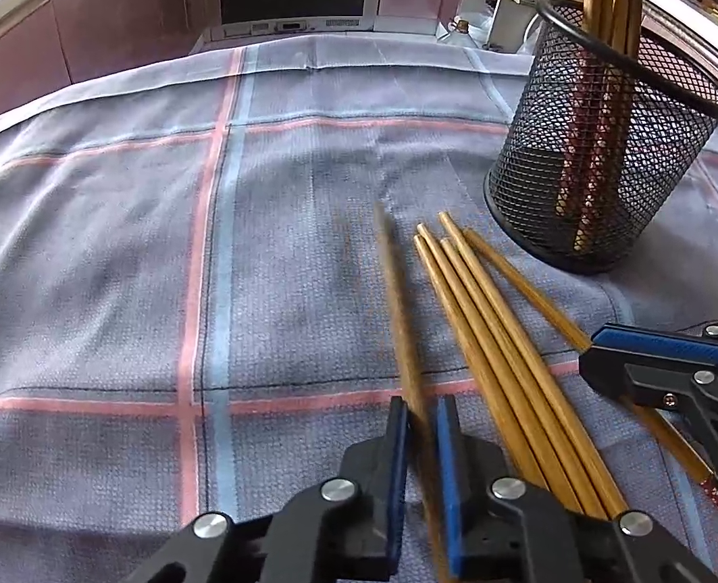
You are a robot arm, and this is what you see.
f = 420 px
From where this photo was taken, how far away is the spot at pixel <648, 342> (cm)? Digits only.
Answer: 11.9
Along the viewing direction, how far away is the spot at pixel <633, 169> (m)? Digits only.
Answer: 0.122
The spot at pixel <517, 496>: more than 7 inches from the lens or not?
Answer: Nope
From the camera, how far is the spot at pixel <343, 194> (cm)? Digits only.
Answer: 18.3
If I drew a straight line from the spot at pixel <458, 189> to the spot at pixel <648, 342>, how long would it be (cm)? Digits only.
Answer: 11.2
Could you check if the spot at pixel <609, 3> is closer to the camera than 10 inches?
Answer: Yep
